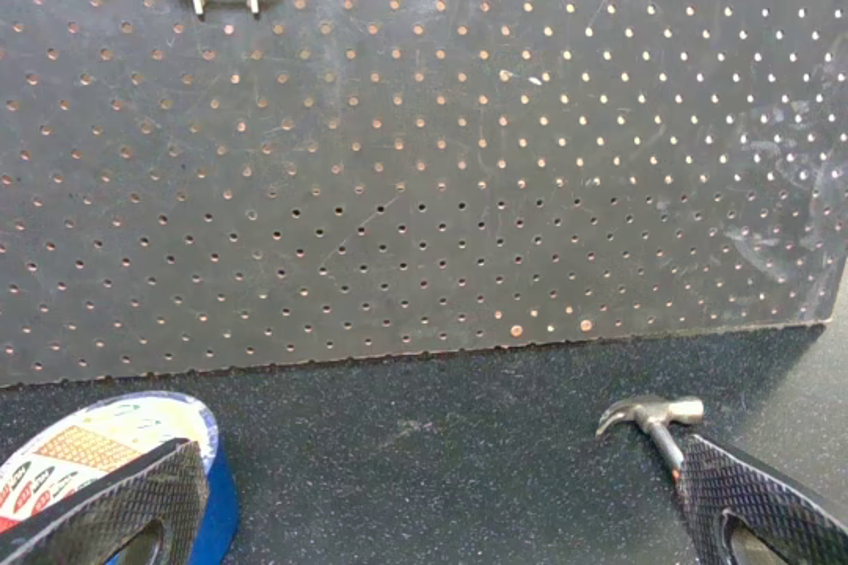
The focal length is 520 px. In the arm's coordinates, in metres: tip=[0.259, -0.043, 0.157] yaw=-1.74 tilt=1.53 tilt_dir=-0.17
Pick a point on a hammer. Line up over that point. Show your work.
Hammer: at (654, 422)
Where the gripper would land: below the image
Error right in the image: about 0.120 m
Error up in the image: about 0.144 m
Image right, in the arm's axes = (cos(yaw), sin(yaw)) = (cos(-1.74), sin(-1.74)) = (-0.168, -0.986)
Image up, in the arm's axes = (-sin(yaw), cos(yaw)) = (0.986, -0.168)
Move = error right * image right + error up * image up = 0.120 * (-0.168, -0.986) + 0.144 * (0.986, -0.168) = (0.122, -0.143) m
Goal = tip + move = (0.259, -0.043) + (0.122, -0.143) = (0.381, -0.186) m
Length of the move = sqrt(0.122^2 + (-0.143)^2) = 0.188 m
Already lined up (within 0.02 m)? 0.188 >= 0.02, so no
